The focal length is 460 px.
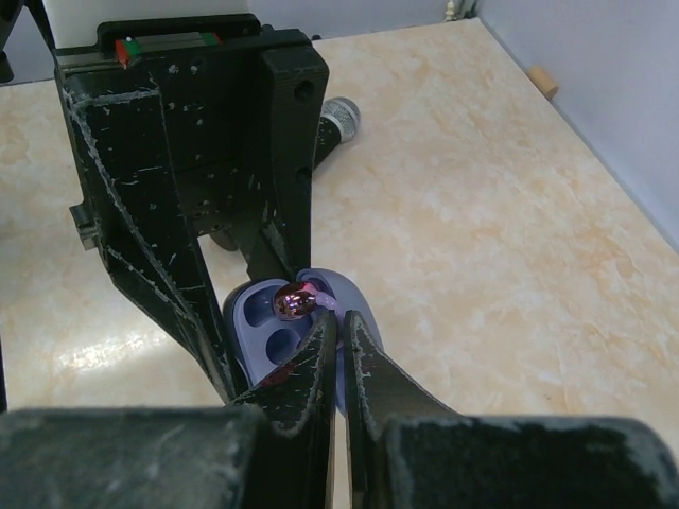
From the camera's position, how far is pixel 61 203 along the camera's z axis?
0.47 metres

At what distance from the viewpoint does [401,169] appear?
1.814 ft

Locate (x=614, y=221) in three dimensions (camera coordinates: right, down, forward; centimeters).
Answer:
(34.2, -4.1, 55.4)

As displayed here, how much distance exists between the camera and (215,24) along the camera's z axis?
0.14 m

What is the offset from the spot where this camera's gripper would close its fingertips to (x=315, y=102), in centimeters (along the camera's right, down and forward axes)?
(-0.9, -7.3, 0.6)

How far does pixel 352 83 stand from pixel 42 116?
0.37 metres

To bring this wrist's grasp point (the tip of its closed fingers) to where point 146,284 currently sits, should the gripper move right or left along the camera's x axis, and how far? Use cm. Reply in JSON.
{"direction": "left", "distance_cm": 7.4}

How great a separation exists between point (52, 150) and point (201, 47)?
0.46 metres

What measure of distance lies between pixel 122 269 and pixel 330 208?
34.3cm

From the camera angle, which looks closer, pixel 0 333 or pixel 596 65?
pixel 0 333

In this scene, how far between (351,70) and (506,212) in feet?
0.95

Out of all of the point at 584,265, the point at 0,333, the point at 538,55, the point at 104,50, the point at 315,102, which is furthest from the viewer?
the point at 538,55

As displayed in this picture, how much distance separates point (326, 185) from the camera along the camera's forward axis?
526mm

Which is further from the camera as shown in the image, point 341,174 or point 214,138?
point 341,174

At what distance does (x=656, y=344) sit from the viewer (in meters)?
0.47

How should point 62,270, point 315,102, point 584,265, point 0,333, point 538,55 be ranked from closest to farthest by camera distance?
1. point 315,102
2. point 0,333
3. point 62,270
4. point 584,265
5. point 538,55

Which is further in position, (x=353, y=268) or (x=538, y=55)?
(x=538, y=55)

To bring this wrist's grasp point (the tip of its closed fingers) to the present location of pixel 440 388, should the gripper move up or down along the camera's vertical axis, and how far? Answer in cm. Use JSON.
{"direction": "down", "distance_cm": 10.3}

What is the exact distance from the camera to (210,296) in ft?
0.52

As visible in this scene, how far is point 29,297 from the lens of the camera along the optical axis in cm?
42.0

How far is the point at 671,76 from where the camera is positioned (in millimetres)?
524

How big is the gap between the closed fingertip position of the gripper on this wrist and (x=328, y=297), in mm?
9

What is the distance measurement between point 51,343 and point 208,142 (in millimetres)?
333

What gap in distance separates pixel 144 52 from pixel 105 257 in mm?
86

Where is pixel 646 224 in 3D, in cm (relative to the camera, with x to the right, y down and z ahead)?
(38.5, -3.8, 55.8)

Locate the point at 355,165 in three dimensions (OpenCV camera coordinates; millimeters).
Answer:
(20, -105, 547)

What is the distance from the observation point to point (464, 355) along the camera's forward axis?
17.34 inches
